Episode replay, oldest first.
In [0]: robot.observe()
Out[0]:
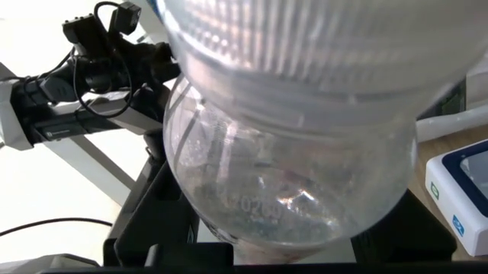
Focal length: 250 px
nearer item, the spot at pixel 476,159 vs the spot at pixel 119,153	The spot at pixel 476,159
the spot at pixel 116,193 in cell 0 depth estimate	1457 mm
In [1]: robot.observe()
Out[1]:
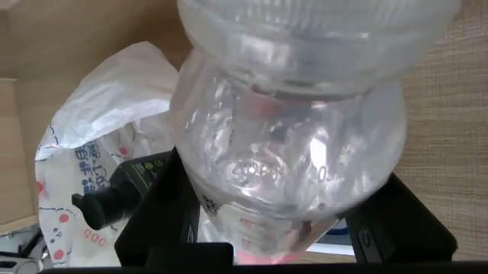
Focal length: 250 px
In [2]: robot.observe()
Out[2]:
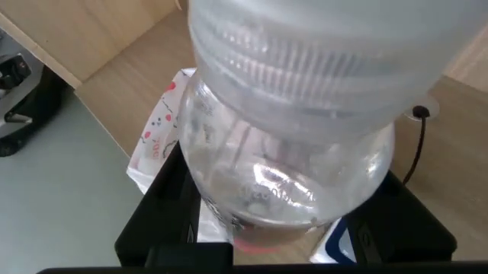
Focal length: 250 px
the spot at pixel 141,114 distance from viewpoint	503 mm
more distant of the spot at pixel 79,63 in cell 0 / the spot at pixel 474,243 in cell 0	The spot at pixel 79,63 in cell 0
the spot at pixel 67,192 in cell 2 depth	1281 mm
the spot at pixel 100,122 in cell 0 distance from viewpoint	451 mm
